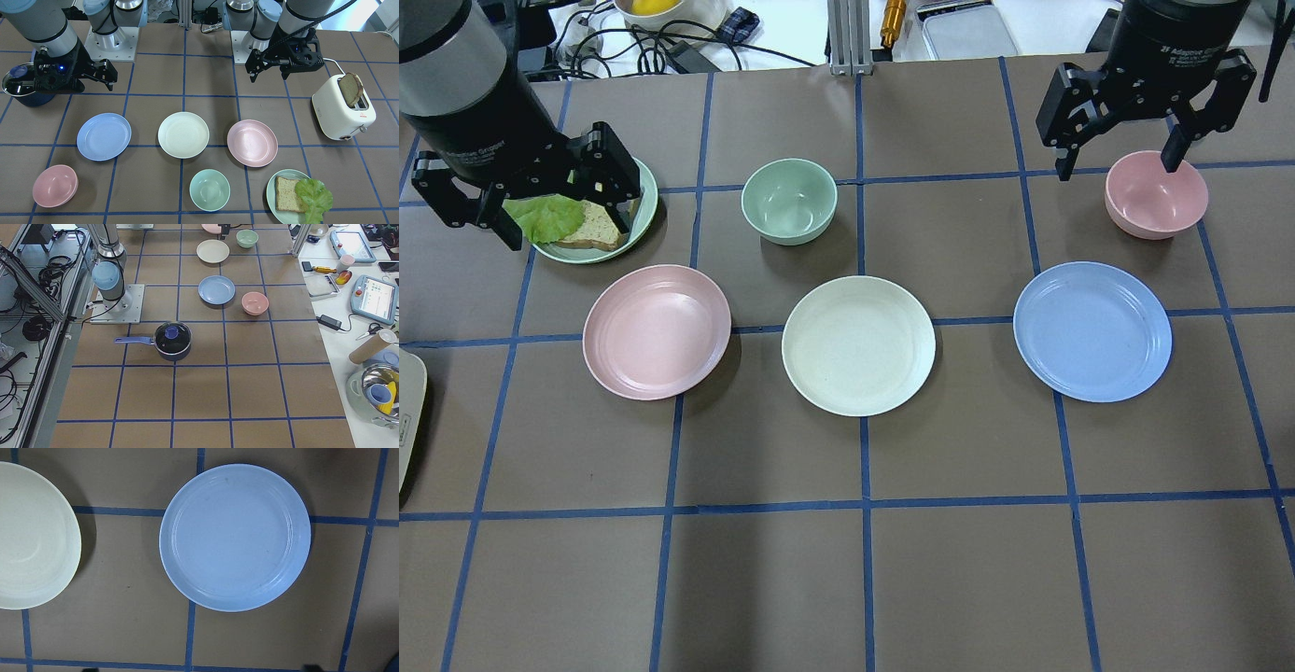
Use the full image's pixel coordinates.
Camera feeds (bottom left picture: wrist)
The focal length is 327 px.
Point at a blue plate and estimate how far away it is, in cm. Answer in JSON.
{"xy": [236, 537], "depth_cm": 45.3}
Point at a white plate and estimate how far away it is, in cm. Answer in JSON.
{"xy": [6, 534], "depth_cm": 45.3}
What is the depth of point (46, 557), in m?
0.460
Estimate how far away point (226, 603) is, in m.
0.467
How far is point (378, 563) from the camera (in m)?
0.466
